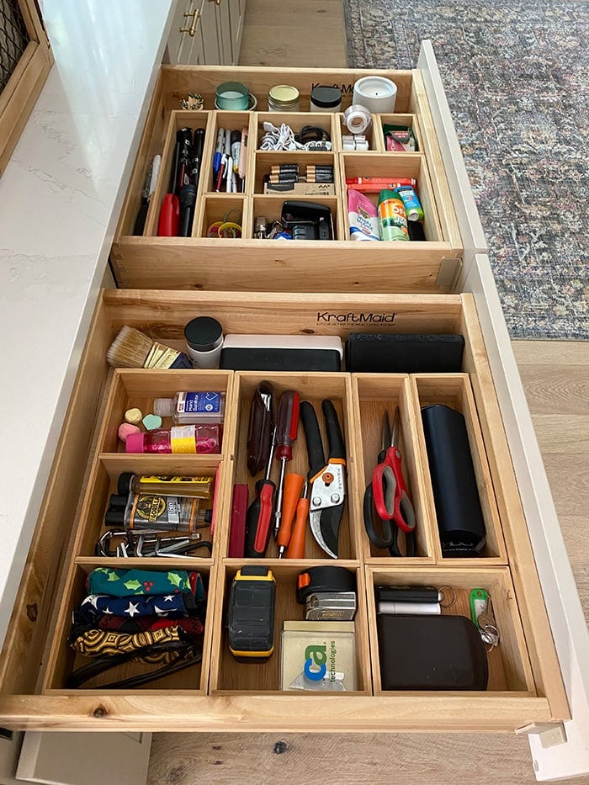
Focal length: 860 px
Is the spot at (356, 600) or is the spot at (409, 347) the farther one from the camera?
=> spot at (409, 347)
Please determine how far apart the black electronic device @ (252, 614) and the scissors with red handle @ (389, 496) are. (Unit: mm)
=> 186
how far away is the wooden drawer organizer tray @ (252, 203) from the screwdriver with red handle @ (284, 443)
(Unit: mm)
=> 351
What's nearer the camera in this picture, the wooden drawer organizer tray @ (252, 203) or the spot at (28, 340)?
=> spot at (28, 340)
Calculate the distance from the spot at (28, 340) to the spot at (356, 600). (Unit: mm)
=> 404
